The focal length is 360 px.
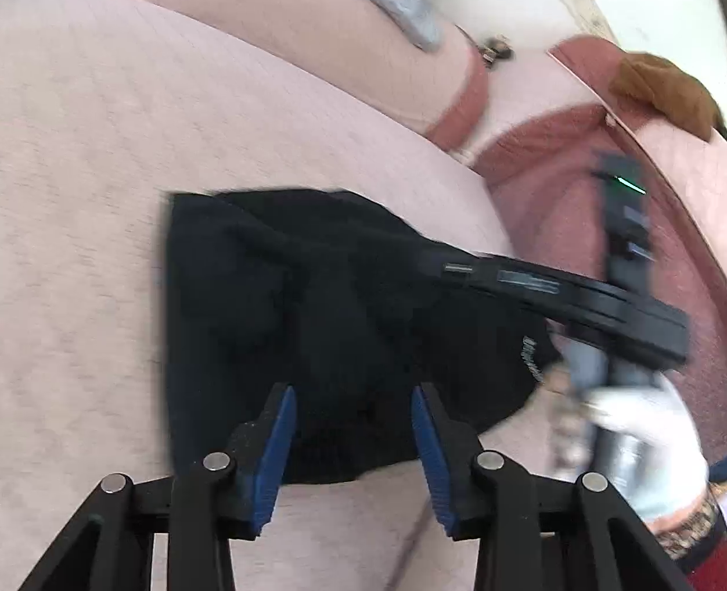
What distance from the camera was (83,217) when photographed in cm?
16.3

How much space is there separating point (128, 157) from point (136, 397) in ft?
0.550

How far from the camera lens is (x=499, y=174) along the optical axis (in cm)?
73.6

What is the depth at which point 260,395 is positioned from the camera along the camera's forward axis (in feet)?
0.594

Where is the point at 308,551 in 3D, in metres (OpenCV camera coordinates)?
(-0.030, 0.143, 0.162)

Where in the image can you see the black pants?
[333, 315]

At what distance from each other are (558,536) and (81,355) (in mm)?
201

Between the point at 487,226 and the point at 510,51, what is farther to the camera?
the point at 510,51

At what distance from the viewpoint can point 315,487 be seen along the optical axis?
0.187 m

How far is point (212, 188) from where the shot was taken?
243 millimetres

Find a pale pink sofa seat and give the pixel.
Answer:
[38,198]

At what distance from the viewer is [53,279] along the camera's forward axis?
13.6 cm

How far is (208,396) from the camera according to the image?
162 millimetres

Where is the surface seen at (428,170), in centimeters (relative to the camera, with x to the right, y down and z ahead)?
(10.6, -20.2, 54.8)

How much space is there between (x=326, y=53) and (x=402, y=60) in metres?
0.126

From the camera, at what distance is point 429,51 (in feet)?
1.584

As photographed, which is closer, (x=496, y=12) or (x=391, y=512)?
(x=391, y=512)

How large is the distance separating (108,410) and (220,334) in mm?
75
